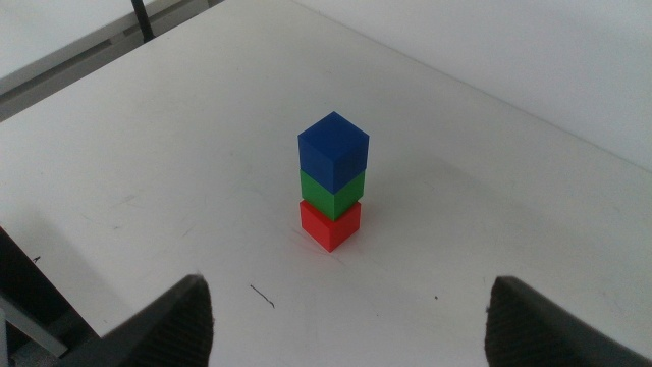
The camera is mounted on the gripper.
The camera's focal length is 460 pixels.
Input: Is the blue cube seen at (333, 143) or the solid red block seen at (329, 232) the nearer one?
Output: the blue cube
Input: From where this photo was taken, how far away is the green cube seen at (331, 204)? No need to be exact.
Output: approx. 19 in
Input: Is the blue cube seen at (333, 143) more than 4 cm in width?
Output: yes
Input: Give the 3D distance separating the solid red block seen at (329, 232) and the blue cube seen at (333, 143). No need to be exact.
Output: approx. 5 in
